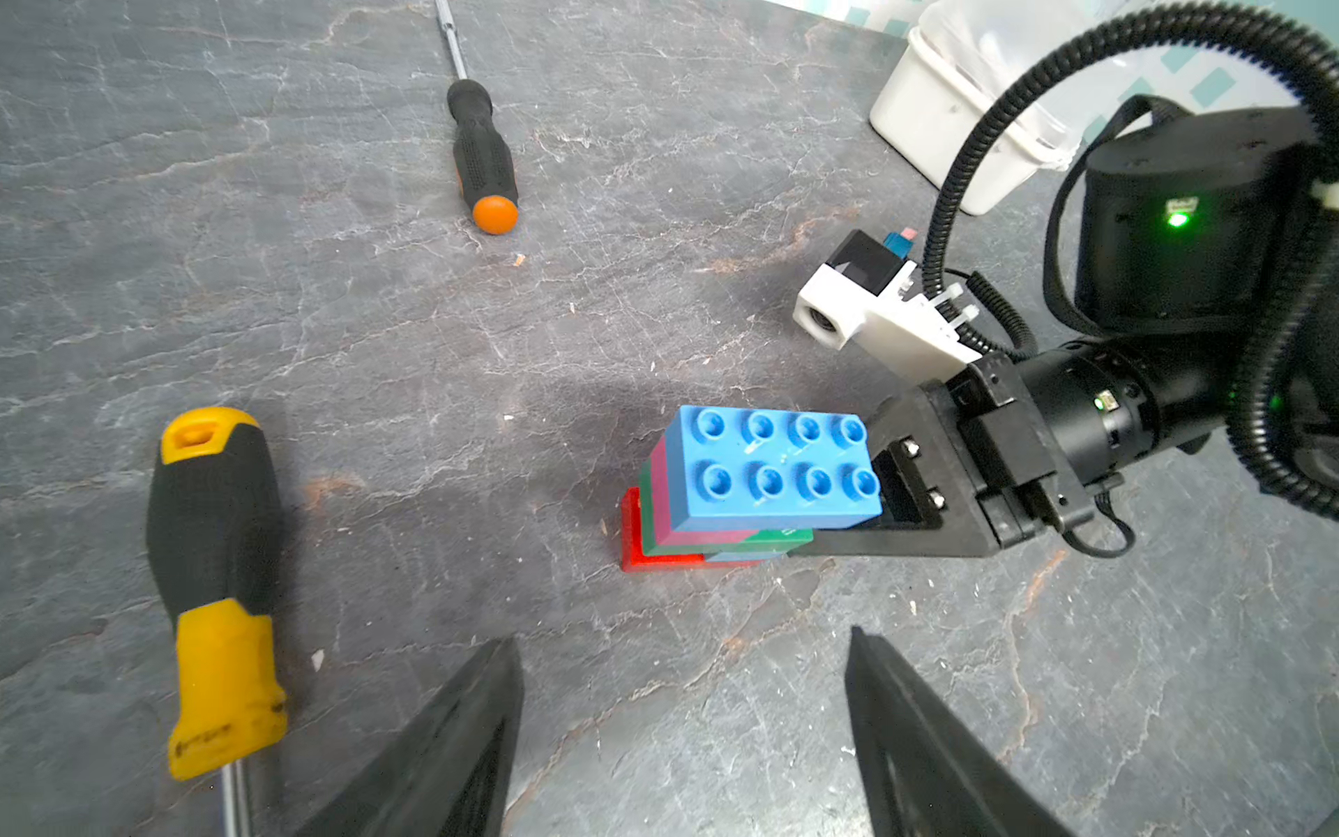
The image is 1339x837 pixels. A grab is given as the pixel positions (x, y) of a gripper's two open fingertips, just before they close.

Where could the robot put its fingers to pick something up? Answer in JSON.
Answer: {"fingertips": [[433, 165], [527, 171]]}

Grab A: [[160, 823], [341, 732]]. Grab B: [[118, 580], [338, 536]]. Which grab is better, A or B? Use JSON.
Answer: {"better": "B", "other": "slips"}

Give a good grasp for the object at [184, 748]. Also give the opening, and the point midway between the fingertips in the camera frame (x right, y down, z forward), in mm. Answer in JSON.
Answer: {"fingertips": [[131, 603], [328, 555]], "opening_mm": 53, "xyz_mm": [-152, 55, 161]}

